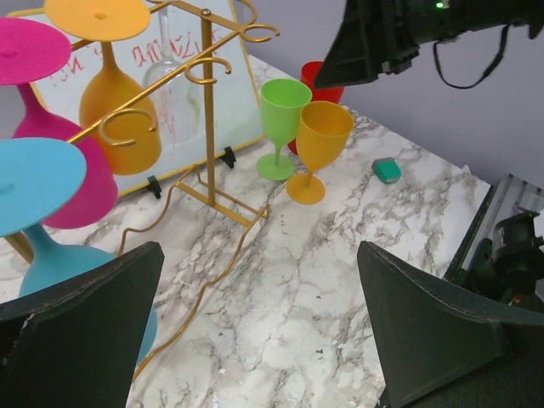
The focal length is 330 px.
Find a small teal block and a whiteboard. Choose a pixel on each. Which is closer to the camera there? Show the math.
Small teal block: at (386, 167), depth ≈ 66.8 cm
Whiteboard: at (59, 91), depth ≈ 48.2 cm
Comparison: 48.2 < 66.8
Closer to the camera: whiteboard
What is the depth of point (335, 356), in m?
0.45
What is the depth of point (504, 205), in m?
0.67
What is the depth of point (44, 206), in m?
0.15
